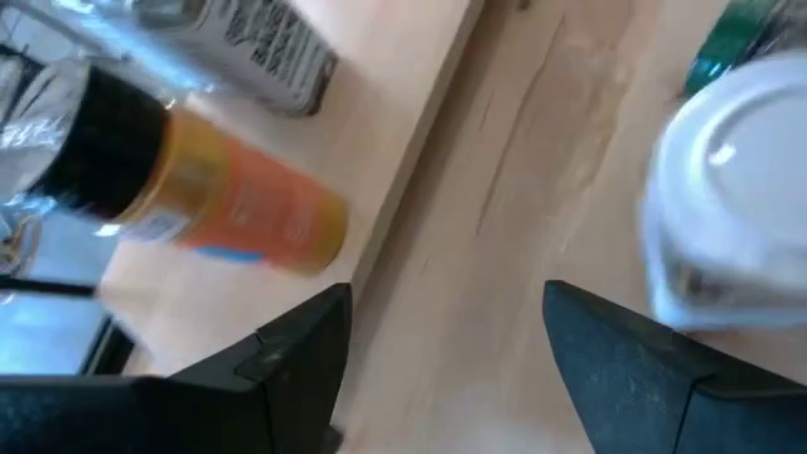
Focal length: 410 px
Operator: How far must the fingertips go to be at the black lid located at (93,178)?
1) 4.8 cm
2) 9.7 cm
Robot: 2) 9.7 cm
